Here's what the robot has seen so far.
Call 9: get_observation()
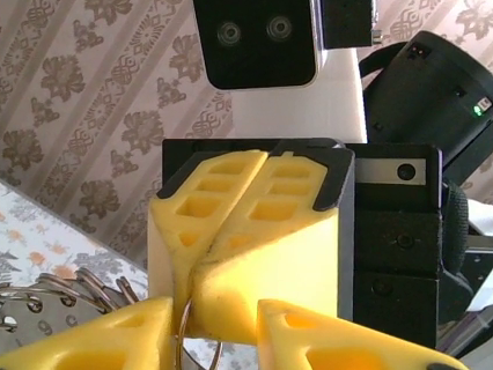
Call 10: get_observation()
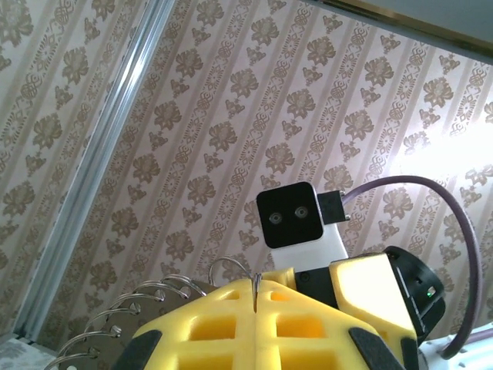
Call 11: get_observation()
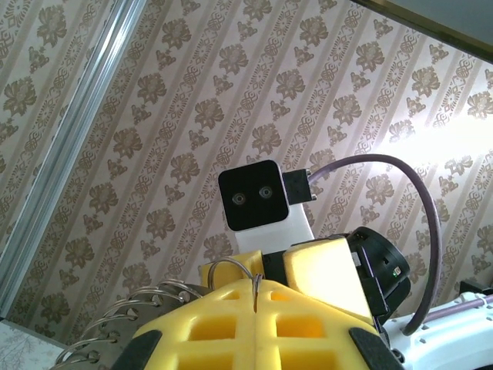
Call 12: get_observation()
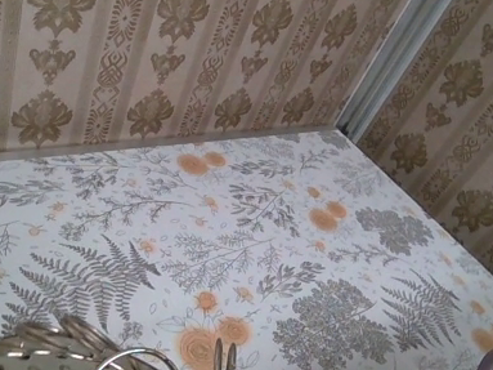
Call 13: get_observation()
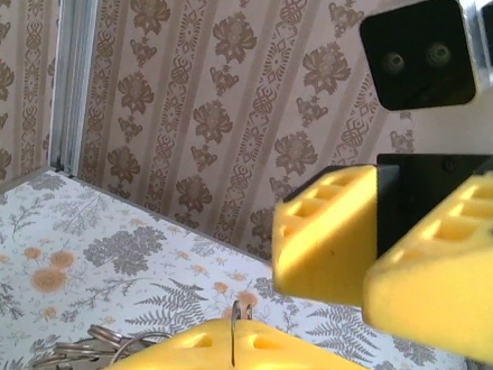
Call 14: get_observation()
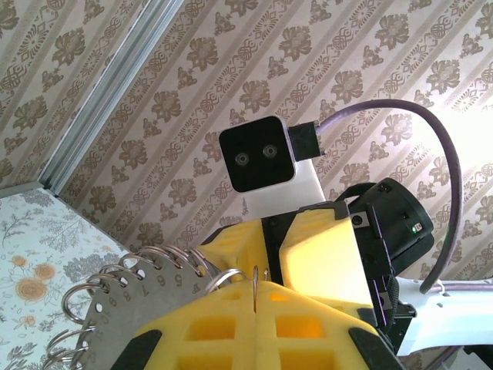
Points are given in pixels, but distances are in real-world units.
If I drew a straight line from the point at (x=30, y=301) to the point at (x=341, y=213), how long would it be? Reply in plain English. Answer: Straight-line distance, the point at (x=30, y=301) to the point at (x=341, y=213): 18.7 inches.
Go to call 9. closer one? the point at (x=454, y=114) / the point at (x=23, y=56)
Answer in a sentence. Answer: Comparing how far the point at (x=454, y=114) and the point at (x=23, y=56) are from the camera, the nearer is the point at (x=454, y=114).
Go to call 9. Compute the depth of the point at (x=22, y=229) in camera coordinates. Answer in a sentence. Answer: Looking through the camera, the point at (x=22, y=229) is about 22.4 inches away.
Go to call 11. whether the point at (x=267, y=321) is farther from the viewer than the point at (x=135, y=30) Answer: nope
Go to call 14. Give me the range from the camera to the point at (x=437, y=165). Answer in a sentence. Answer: The range from the camera to the point at (x=437, y=165) is 25.5 inches.
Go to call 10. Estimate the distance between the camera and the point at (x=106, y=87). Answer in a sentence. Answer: The camera sees the point at (x=106, y=87) at a depth of 26.3 inches.
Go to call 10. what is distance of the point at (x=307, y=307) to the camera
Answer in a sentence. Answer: In camera coordinates, the point at (x=307, y=307) has a depth of 2.9 inches.
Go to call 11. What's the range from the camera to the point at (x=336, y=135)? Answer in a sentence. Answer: The distance from the camera to the point at (x=336, y=135) is 26.7 inches.
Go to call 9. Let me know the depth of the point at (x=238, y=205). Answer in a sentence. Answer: Measured from the camera, the point at (x=238, y=205) is 4.5 inches away.
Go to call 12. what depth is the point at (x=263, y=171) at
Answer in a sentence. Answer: The point at (x=263, y=171) has a depth from the camera of 26.9 inches.
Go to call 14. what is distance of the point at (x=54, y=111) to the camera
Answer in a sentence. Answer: The depth of the point at (x=54, y=111) is 22.2 inches.
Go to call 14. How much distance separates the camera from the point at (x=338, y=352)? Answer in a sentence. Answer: From the lens, the point at (x=338, y=352) is about 2.2 inches away.
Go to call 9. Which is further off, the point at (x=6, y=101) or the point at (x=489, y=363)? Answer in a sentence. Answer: Between the point at (x=489, y=363) and the point at (x=6, y=101), the one that lies farther from the camera is the point at (x=6, y=101).
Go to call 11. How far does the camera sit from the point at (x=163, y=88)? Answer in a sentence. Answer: The photo places the point at (x=163, y=88) at a depth of 26.5 inches.
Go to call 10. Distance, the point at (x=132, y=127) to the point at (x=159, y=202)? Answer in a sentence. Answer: A string stretched from the point at (x=132, y=127) to the point at (x=159, y=202) would measure 7.5 inches.
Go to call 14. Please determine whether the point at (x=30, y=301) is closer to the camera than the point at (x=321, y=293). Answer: nope
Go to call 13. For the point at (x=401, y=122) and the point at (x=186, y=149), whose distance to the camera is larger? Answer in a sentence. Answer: From the camera's viewpoint, the farther of the point at (x=401, y=122) and the point at (x=186, y=149) is the point at (x=186, y=149).
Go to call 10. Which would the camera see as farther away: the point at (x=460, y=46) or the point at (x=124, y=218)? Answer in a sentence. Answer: As for the point at (x=460, y=46) and the point at (x=124, y=218), the farther away is the point at (x=460, y=46).
